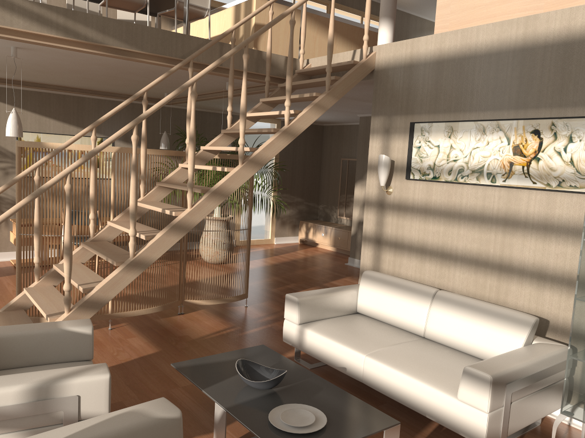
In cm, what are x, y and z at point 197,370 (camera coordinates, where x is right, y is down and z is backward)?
(-58, 93, -308)

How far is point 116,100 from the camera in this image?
7702 mm

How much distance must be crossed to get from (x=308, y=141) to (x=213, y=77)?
15.2 feet

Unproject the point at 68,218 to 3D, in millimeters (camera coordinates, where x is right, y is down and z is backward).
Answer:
(-1419, -2, -3206)

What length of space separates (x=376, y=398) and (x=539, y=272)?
4.66 ft

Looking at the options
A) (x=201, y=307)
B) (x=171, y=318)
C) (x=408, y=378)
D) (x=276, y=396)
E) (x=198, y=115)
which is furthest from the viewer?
(x=198, y=115)

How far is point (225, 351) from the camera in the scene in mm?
4225

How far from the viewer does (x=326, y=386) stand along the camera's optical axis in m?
2.98

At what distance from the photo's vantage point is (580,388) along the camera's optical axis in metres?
2.88

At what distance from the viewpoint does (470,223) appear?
154 inches

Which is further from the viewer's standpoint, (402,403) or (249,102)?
(249,102)

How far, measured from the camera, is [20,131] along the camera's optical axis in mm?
4618

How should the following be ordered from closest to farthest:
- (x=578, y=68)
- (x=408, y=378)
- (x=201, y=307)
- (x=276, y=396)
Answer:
(x=276, y=396) → (x=408, y=378) → (x=578, y=68) → (x=201, y=307)

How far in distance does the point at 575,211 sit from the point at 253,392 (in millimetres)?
2339

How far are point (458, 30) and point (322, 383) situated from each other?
9.35ft

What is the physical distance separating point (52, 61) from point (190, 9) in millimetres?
1523

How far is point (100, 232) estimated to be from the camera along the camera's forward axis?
167 inches

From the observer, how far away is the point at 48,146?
13.7 ft

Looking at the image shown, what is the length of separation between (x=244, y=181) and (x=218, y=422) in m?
1.86

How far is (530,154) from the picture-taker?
350 cm

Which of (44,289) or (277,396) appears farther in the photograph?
(44,289)

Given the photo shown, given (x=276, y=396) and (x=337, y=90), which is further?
(x=337, y=90)

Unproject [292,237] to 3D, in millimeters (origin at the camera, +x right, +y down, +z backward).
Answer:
(6, 371, -10110)
